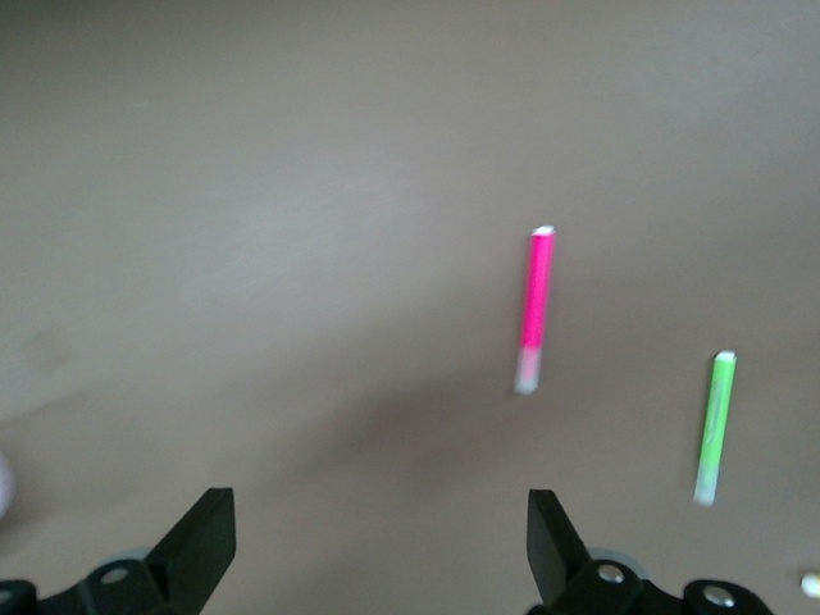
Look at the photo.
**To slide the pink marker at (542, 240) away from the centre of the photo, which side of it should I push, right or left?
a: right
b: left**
b

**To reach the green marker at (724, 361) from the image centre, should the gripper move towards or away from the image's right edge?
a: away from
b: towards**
b

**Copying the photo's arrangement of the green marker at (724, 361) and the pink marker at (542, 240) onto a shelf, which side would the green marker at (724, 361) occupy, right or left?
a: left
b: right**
b

